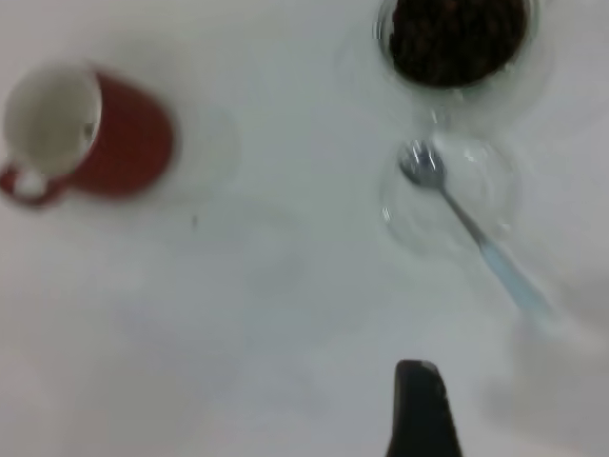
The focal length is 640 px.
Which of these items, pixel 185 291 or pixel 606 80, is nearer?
pixel 606 80

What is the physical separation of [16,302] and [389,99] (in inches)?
12.88

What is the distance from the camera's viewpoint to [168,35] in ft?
1.61

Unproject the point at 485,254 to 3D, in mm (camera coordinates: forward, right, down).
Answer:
(407, 114, 16)

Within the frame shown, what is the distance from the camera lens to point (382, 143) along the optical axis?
16.98 inches

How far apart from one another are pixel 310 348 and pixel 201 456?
0.363 feet

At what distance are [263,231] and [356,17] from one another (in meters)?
0.16

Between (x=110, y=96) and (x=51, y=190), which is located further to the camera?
(x=51, y=190)

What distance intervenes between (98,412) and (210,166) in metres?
0.20

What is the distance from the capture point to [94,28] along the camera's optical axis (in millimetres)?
511

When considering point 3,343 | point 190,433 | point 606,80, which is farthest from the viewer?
point 3,343

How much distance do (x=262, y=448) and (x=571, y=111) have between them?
29.8 centimetres

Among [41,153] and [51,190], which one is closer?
[41,153]

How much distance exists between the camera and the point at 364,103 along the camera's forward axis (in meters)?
0.44

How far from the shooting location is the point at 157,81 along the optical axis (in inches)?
19.23

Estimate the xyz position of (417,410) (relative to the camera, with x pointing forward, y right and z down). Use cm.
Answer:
(10.2, 1.8, 2.9)

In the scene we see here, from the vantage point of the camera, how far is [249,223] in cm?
45.6

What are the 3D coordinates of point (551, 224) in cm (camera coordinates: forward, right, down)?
(39.6, 15.2, -0.2)

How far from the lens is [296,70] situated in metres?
0.46

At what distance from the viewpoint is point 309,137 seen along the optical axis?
0.45 metres

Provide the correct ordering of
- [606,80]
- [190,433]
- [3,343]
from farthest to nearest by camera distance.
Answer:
[3,343] → [190,433] → [606,80]

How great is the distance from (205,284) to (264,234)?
57 mm

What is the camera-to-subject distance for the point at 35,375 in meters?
0.50
